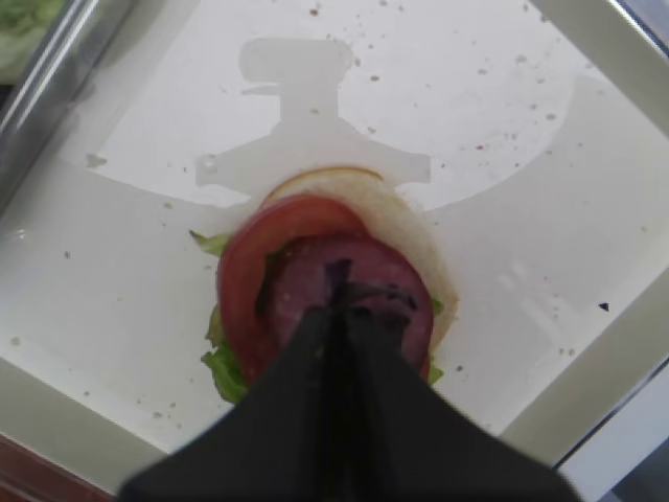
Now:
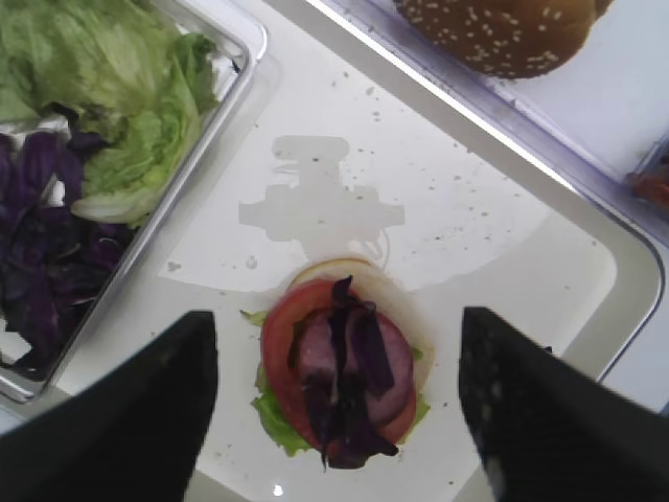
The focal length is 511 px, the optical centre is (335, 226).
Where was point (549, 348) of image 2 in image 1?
[605, 305]
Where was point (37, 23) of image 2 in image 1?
out of view
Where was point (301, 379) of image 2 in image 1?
[273, 333]
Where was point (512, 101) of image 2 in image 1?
out of view
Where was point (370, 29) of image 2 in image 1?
out of view
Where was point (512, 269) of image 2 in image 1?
[577, 198]
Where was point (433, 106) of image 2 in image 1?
out of view
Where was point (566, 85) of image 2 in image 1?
out of view
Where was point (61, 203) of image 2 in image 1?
out of view
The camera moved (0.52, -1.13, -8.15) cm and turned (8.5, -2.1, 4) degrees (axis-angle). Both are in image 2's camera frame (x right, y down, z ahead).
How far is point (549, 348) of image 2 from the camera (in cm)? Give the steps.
Match in image 1: (605, 305)
Lens distortion: small
Corrected for the turn = (605, 305) rotated by (-8.5, 2.1, -4) degrees = (647, 366)
Disparity in x = 647 - 549 = 98 px
Pixels from centre = 647 - 335 = 312 px
Depth = (focal length × move right - pixels from centre × move ahead) / disparity = (511 × 0.52 - 312 × (-8.15)) / 98 = (265.72 - (-2542.8)) / 98 = 2808.52 / 98 = 28.7 cm
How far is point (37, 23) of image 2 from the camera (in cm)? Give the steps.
Match in image 1: out of view, so can't triangulate
Depth ≈ 23.4 cm
